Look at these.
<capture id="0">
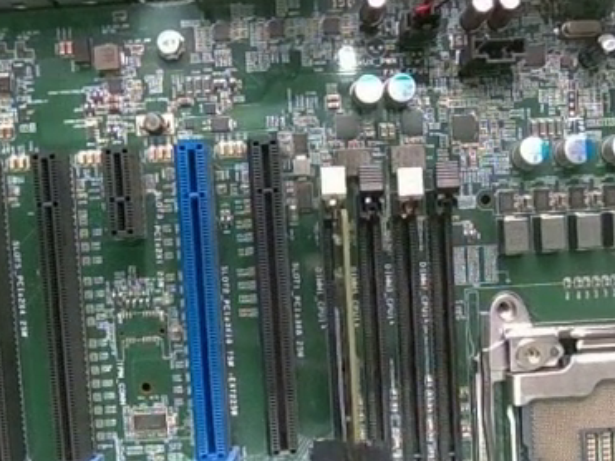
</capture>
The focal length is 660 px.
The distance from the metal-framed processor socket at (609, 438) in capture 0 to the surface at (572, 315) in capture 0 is 4 cm.
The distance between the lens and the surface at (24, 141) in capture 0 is 19 cm.
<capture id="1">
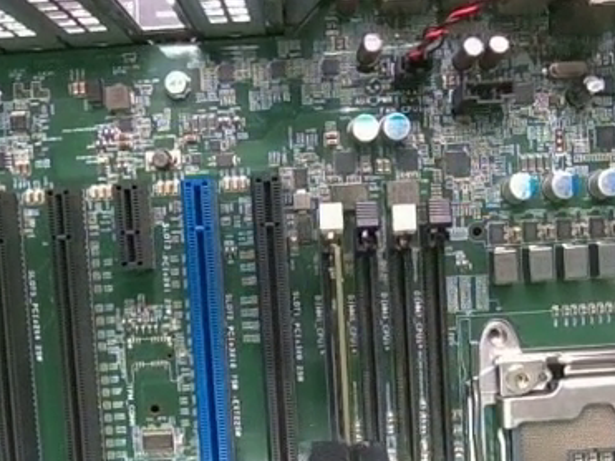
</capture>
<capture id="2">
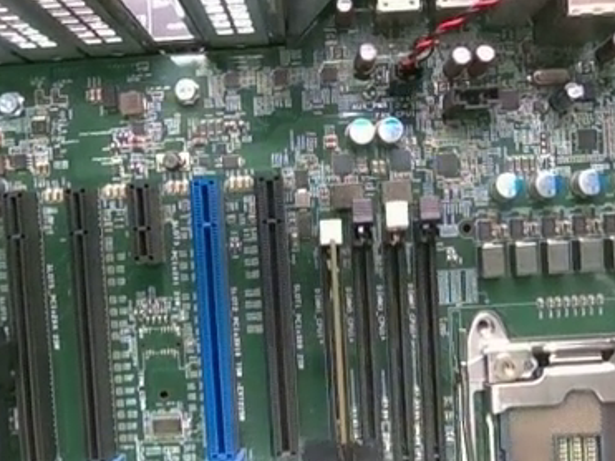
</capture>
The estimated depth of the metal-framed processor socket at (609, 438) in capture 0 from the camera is 19 cm.
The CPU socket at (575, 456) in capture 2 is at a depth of 21 cm.
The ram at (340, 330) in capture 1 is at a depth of 17 cm.
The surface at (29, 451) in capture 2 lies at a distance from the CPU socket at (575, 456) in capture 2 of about 18 cm.
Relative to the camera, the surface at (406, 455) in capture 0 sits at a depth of 19 cm.
